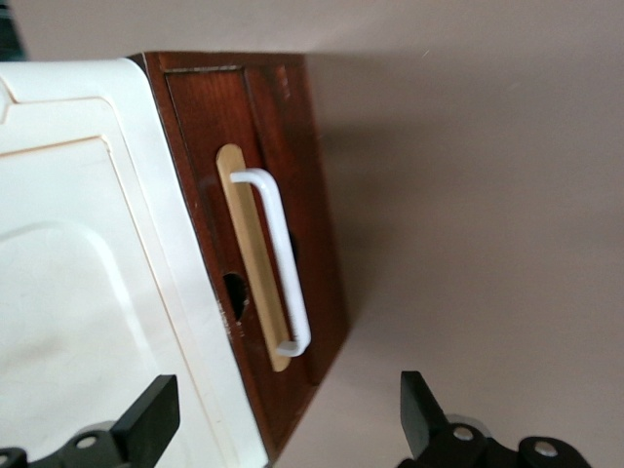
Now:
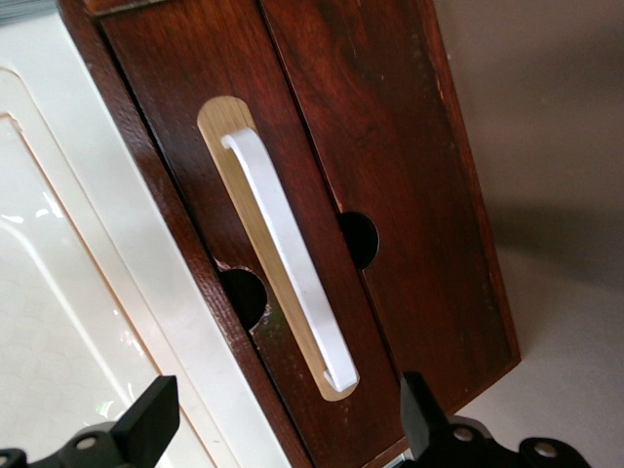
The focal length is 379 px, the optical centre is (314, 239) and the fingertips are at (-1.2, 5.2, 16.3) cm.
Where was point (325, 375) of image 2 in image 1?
[279, 350]
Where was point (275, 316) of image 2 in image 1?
[251, 309]
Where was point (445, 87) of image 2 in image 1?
[318, 154]
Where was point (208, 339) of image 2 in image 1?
[216, 330]
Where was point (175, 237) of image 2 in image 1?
[202, 247]
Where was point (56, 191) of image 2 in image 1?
[130, 207]
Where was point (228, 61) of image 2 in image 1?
[230, 120]
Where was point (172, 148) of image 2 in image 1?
[201, 178]
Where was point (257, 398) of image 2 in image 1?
[242, 376]
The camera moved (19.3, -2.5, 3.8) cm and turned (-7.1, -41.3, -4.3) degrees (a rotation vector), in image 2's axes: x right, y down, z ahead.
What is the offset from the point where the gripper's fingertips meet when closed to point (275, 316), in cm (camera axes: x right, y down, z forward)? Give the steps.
In image 1: (251, 309)
Lens distortion: small
With the camera's turn undone = (251, 309) rotated by (7.1, 41.3, 4.3) degrees = (544, 272)
Parallax in x = 544 − 275 = 269 px
Pixels from centre = 544 − 314 = 230 px
Depth = (focal length × move right − pixels from centre × move ahead) ÷ parallax = (379 × 19.3 − 230 × 3.8) ÷ 269 = (7314.7 − 874) ÷ 269 = 6440.7 ÷ 269 = 23.9 cm
Right of the camera = (x − centre x) × depth ÷ focal length = (275 − 314) × 23.9 ÷ 379 = -2.5 cm
Down from the camera = (y − centre y) × depth ÷ focal length = (316 − 239) × 23.9 ÷ 379 = 4.9 cm
From the fingertips = (right, down, depth) − fingertips = (-2.5, 4.9, 23.9) − (-1.2, 5.2, 16.3) = (-1.3, -0.3, 7.6) cm
Is that point where the fingertips would close? no
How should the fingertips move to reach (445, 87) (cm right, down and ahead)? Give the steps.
In image 1: (318, 154)
Lens distortion: small
With the camera's turn undone = (318, 154) rotated by (7.1, 41.3, 4.3) degrees = (677, 74)
Parallax in x = 677 − 445 = 232 px
Pixels from centre = 677 − 314 = 363 px
Depth = (focal length × move right − pixels from centre × move ahead) ÷ parallax = (379 × 19.3 − 363 × 3.8) ÷ 232 = (7314.7 − 1379.4) ÷ 232 = 5935.3 ÷ 232 = 25.6 cm
Right of the camera = (x − centre x) × depth ÷ focal length = (445 − 314) × 25.6 ÷ 379 = 8.8 cm
Down from the camera = (y − centre y) × depth ÷ focal length = (87 − 239) × 25.6 ÷ 379 = -10.3 cm
From the fingertips = (right, down, depth) − fingertips = (8.8, -10.3, 25.6) − (-1.2, 5.2, 16.3) = (10.0, -15.5, 9.3) cm
Is that point where the fingertips would close? no
